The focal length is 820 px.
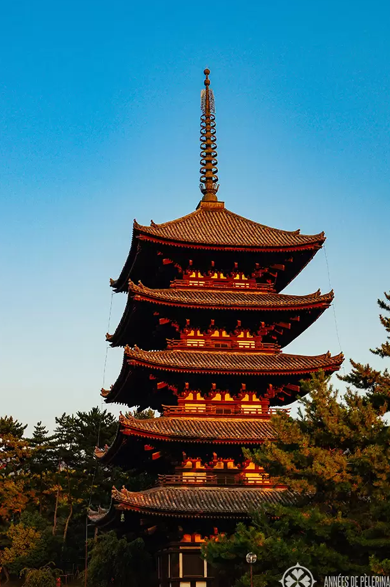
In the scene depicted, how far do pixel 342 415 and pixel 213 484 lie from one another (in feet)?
34.4

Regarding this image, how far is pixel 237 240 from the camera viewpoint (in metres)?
44.5

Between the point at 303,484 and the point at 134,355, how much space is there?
12192mm

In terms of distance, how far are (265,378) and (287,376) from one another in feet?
3.67

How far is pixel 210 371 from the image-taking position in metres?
40.0

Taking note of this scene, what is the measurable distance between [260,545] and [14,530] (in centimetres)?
5238

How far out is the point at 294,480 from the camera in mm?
30075

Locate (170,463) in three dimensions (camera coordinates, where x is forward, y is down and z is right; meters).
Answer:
(40.21, 8.28, -1.20)

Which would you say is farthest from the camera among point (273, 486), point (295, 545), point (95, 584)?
point (95, 584)

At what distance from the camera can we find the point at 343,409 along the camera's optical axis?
3062 centimetres

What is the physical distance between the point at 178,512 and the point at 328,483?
29.3ft

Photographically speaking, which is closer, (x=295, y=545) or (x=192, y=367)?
(x=295, y=545)

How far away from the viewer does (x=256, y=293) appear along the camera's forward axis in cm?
4450

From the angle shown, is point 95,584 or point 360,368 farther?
point 95,584

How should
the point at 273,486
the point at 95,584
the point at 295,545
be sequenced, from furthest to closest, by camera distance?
1. the point at 95,584
2. the point at 273,486
3. the point at 295,545

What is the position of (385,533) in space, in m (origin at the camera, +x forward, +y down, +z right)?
(27.77, 8.09, 6.42)

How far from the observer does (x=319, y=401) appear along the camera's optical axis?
30.9 metres

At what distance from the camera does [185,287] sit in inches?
1735

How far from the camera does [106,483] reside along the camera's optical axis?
79.4 metres

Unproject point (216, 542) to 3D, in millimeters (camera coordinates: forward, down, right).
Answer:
(29895, 9054, 776)

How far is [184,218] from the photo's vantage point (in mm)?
47021

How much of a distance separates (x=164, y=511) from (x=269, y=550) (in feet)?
28.9

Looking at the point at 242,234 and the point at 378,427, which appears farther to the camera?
the point at 242,234
